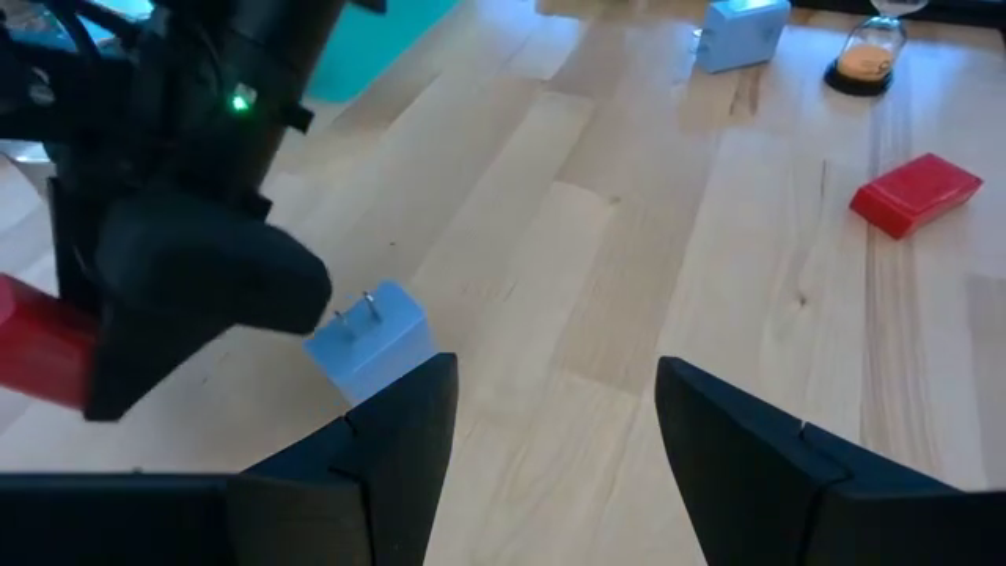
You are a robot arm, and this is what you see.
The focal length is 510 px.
[request] If the camera moved only as far as the pale blue block seen at 368,348 is away, would it still fall short of the light blue block seen at 745,22?
[reply] yes
[request] Suppose the red block seen at 906,197 and a cup placed at the exact middle of the image trade positions. Which way does the red block seen at 906,197 travel, left or right?
[reply] left
[request] If the pale blue block seen at 368,348 got shoved away from the light blue block seen at 745,22, would it move to the right from the camera's view?
[reply] no
[request] A point one quarter of the way from the red block seen at 906,197 toward the pale blue block seen at 368,348 lies on which side of the red block seen at 906,197, right or left?
[reply] left
[request] Which side border of the image, left or right, has less space between it and the light blue block seen at 745,22?
[reply] right
[request] If a horizontal line sweeps up the photo from its bottom edge, which would it touch first, the red block seen at 906,197 or the teal block seen at 371,38?
[reply] the red block
